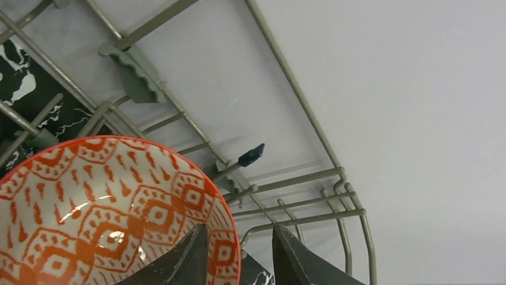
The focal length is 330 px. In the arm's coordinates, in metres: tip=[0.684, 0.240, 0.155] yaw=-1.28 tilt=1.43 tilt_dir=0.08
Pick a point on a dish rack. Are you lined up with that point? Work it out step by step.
Dish rack: pixel (341, 200)
Spot straight below the gripper: (129, 254)
Gap right in the image ≈ 0.134 m
Gap up in the image ≈ 0.059 m
Image right, in the arm's axes = (cos(yaw), sin(yaw)) = (cos(-1.28), sin(-1.28)) = (0.287, -0.958)
Image up, in the arm's axes = (-sin(yaw), cos(yaw)) = (0.958, 0.287)
Move = gap right × image right + gap up × image up = 0.134 × (0.287, -0.958) + 0.059 × (0.958, 0.287) = (0.095, -0.111) m
Goal = tip + move = (0.684, 0.240) + (0.095, -0.111) = (0.779, 0.129) m
Distance to move = √(0.095² + (-0.111)²) = 0.146 m
Lined up (within 0.02 m)? 0.146 ≥ 0.02, so no
